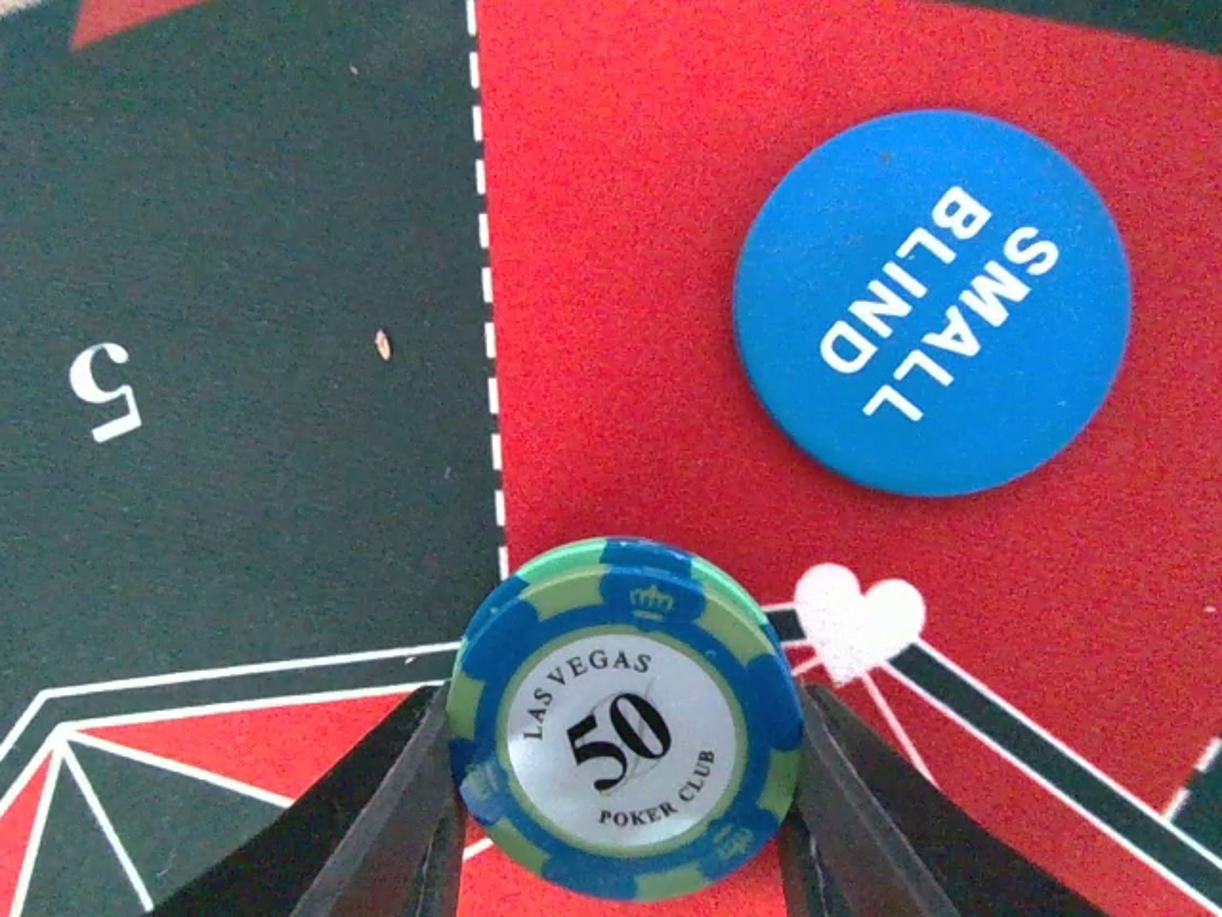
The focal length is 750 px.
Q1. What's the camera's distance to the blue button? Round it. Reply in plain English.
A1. Maybe 4 inches.

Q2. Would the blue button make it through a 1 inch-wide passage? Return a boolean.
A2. False

